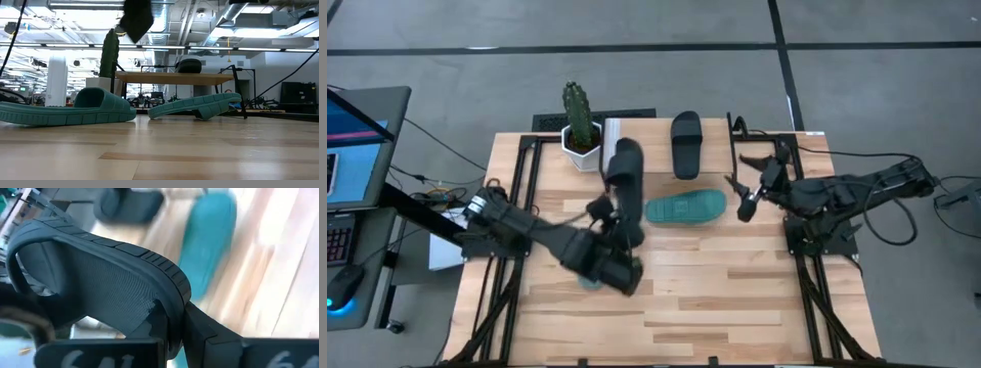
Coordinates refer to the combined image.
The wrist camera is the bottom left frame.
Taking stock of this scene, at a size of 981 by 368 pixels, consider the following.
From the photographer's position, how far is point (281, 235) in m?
0.33

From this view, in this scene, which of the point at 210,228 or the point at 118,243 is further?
the point at 210,228

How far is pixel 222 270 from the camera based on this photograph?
1.203 ft

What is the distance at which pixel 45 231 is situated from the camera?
118mm

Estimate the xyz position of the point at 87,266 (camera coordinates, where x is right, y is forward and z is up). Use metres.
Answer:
(-0.059, 0.128, 0.011)

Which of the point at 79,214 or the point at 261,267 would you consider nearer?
the point at 261,267

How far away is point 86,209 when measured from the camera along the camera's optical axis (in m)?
2.92

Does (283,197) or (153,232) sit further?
(153,232)

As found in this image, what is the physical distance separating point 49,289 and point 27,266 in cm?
2.8

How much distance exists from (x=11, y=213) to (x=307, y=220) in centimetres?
303.1

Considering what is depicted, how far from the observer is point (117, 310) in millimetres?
133

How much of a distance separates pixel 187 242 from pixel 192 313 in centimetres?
30.5

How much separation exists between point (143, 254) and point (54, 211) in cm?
305.9

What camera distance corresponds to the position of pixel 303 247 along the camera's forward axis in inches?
11.78

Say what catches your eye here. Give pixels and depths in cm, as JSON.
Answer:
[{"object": "strap", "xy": [20, 247], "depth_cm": 12.3}]

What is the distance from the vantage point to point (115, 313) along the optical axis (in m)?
0.14

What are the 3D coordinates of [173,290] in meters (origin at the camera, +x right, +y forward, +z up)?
(0.007, 0.090, -0.006)

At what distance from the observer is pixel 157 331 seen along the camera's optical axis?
0.209 ft
